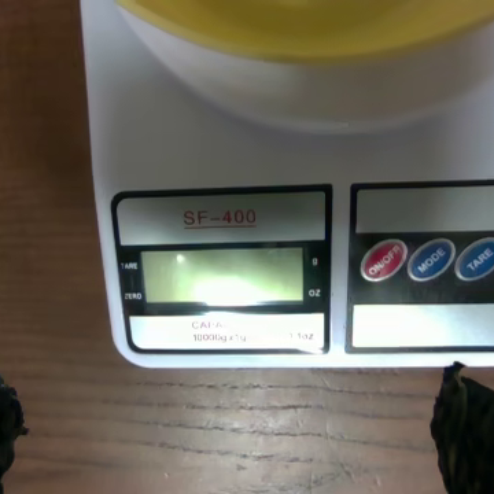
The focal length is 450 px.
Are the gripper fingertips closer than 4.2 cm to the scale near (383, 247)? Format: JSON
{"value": false}
